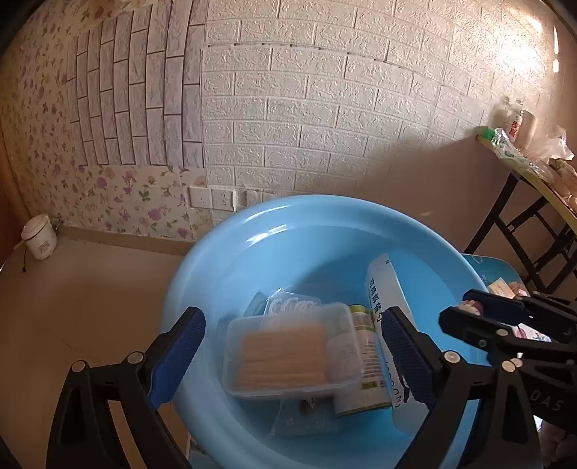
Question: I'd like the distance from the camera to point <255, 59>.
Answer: about 48.5 centimetres

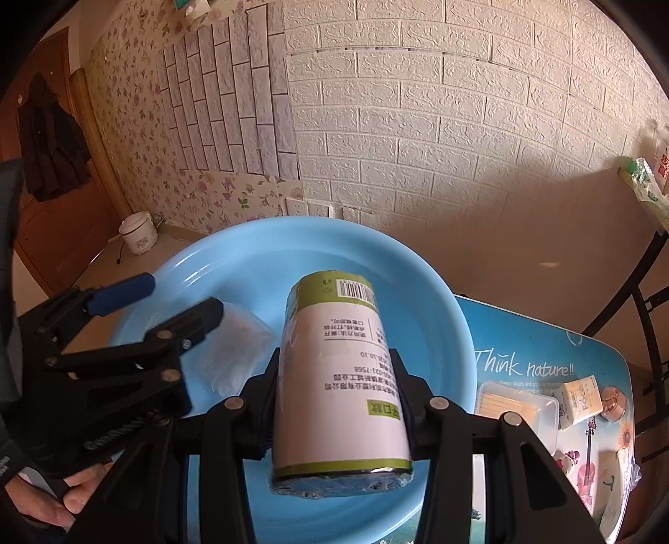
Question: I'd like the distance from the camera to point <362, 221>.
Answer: about 76.7 centimetres

